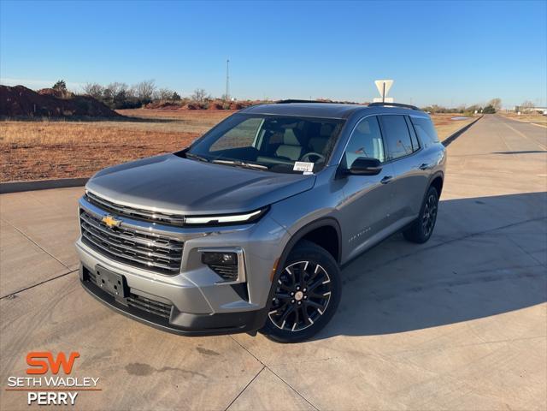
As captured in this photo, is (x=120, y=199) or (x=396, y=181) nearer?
(x=120, y=199)

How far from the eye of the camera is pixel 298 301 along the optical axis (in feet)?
10.8

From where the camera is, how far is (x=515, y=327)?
12.5ft

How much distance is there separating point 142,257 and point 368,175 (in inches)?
87.3

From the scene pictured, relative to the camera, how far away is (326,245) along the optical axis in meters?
3.67

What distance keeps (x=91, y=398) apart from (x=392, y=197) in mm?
3388

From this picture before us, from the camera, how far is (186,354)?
3.18m

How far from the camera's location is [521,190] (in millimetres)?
9844

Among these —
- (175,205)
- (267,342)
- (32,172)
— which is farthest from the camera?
(32,172)

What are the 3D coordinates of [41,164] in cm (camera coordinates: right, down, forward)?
(-578, -101, 1052)

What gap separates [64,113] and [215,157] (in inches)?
1847

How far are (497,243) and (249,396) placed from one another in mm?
4707

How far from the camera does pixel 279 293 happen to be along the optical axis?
317 centimetres

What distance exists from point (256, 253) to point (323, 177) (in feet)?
3.35

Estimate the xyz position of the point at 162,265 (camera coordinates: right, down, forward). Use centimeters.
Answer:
(-72, 39, 275)

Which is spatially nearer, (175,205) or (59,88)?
(175,205)

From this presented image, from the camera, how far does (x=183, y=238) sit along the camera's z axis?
2.66 meters

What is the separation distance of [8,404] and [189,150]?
8.64 feet

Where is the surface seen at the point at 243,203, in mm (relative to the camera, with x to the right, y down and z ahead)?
(-200, -14, 2779)

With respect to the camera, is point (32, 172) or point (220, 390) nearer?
point (220, 390)

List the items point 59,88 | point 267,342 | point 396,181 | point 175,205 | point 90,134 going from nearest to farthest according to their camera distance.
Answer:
point 175,205 < point 267,342 < point 396,181 < point 90,134 < point 59,88

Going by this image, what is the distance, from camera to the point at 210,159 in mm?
3986

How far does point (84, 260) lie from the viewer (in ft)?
10.6
